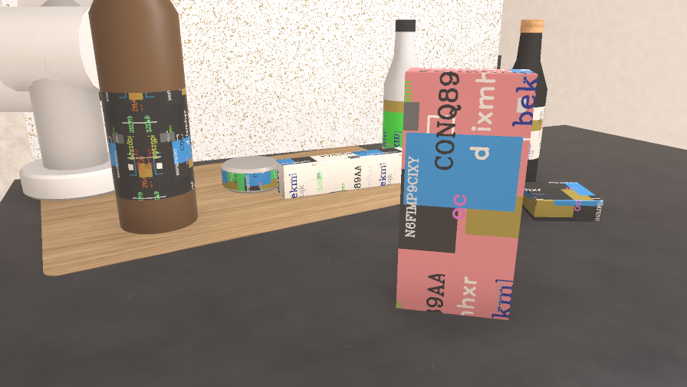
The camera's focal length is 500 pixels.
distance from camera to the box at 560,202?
It's about 586 mm away.
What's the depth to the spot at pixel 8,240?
It's 538 mm away.
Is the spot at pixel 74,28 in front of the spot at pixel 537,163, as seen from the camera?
yes
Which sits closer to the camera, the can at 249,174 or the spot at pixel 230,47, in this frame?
The closer one is the can at 249,174.
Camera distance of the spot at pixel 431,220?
Around 377 mm.
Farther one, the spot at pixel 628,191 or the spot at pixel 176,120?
The spot at pixel 628,191 is further away.
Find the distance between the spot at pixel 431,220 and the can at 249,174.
I get 362 mm.
